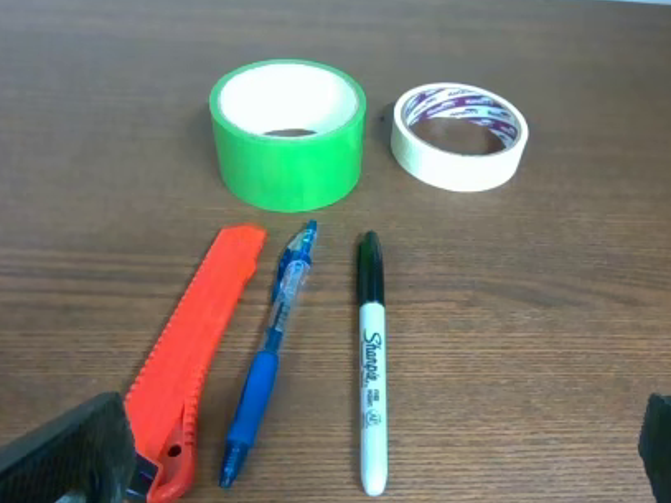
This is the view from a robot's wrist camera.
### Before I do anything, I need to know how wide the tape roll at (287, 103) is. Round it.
8 centimetres or so.

